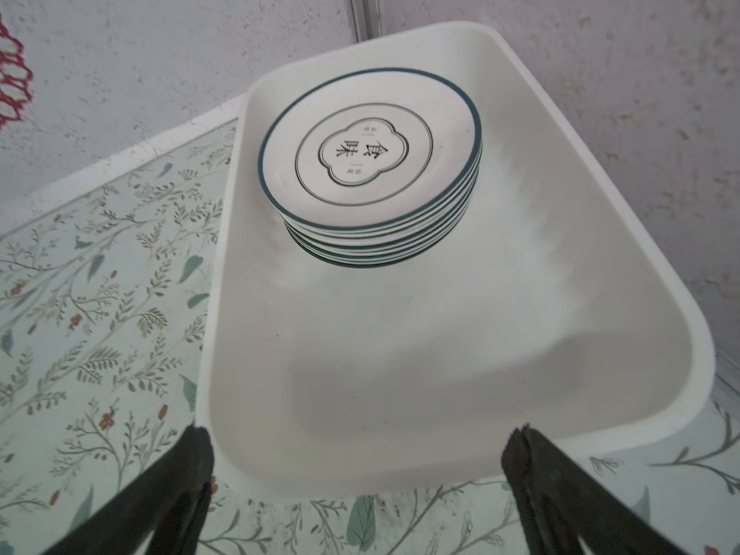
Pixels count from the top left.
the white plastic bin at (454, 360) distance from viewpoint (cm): 22.3
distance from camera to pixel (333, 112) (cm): 28.4
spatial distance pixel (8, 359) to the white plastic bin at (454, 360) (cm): 40.8
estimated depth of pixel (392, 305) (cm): 25.0
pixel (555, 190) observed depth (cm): 23.2
